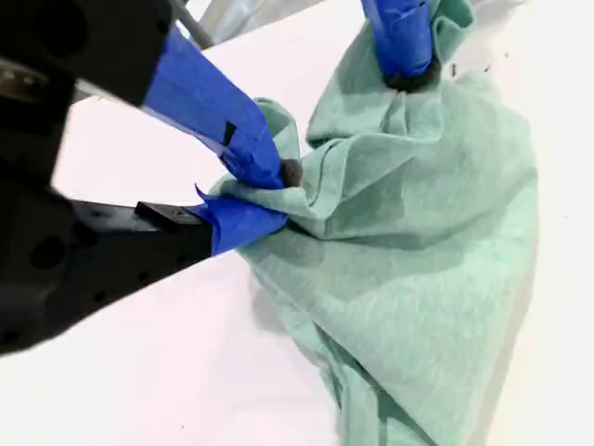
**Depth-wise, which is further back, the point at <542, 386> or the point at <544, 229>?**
the point at <544, 229>

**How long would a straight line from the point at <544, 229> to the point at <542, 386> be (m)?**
about 0.07 m

